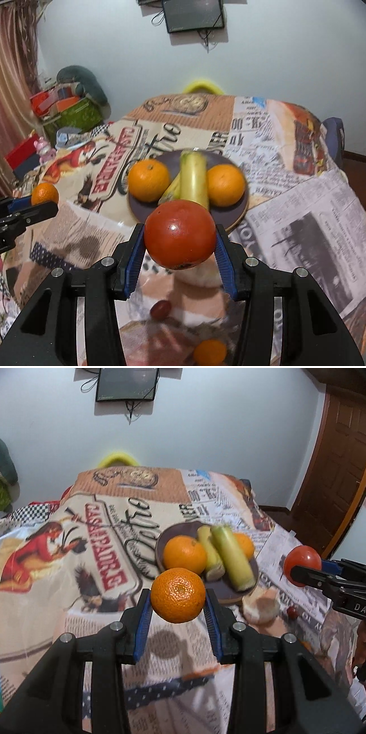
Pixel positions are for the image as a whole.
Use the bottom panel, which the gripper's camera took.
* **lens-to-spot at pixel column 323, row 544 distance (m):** 1.52
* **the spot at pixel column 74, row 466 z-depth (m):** 0.99
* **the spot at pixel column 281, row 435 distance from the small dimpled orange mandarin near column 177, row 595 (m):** 1.97
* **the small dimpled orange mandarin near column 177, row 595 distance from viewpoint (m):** 0.10
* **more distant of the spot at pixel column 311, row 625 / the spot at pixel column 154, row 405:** spot at pixel column 154, row 405
